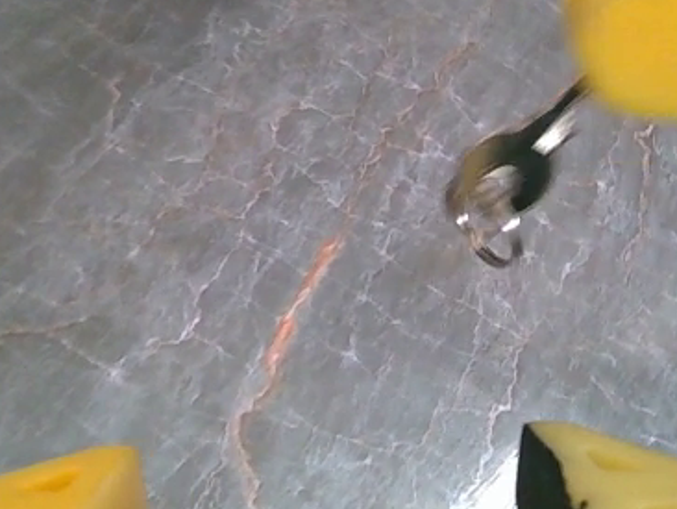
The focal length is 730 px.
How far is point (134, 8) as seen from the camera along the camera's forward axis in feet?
0.861

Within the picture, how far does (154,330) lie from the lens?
23.9cm

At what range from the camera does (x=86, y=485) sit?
8.0 cm

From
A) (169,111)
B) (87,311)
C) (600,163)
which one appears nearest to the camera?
(87,311)

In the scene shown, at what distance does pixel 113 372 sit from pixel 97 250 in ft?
0.131

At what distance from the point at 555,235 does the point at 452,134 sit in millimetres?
59

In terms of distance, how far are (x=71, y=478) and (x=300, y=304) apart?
0.176 metres

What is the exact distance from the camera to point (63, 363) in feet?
0.747

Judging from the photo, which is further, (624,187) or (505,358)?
(624,187)

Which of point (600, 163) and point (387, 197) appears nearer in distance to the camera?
point (387, 197)

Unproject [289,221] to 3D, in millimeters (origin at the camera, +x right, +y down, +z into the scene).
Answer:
(-18, -12, 262)

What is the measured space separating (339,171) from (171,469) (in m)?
0.119

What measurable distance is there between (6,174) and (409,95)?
0.154 m

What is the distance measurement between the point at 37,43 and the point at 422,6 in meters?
0.156

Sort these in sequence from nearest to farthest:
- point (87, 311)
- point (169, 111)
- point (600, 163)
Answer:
point (87, 311) < point (169, 111) < point (600, 163)

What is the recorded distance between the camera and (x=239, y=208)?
0.258 meters

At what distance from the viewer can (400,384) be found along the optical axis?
0.858 ft

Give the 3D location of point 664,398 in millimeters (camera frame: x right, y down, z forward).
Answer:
(129, 57, 296)

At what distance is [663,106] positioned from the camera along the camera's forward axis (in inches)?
3.49

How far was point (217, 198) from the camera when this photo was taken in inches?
10.07

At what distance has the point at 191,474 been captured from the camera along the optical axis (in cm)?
23.3

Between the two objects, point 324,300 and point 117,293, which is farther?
point 324,300

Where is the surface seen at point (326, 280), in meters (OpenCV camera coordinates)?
(-0.004, 0.009, 0.262)
